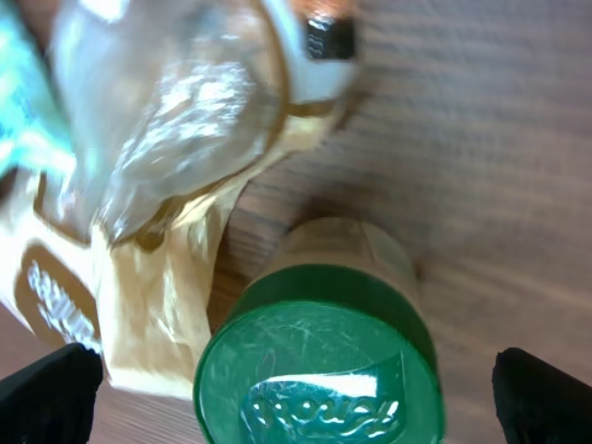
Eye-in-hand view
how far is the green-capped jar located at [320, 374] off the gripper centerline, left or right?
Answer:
0.4 cm right
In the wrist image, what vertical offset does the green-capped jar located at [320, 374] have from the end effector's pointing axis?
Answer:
0.2 cm down
